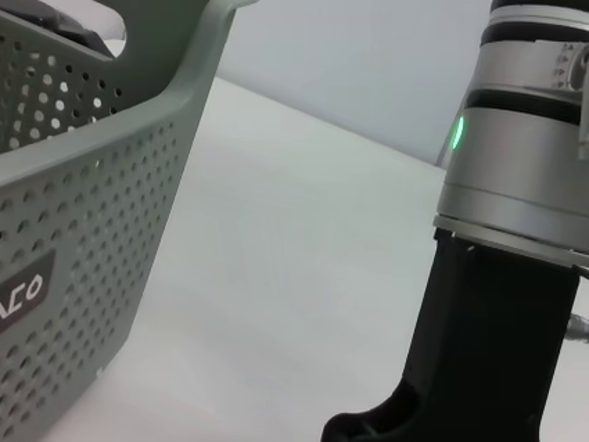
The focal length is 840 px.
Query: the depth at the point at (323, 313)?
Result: 52 cm.
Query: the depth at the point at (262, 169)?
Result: 71 cm.
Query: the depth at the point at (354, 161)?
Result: 80 cm.
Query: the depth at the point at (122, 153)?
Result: 29 cm.
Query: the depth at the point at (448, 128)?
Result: 85 cm.
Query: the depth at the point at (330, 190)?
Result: 72 cm.
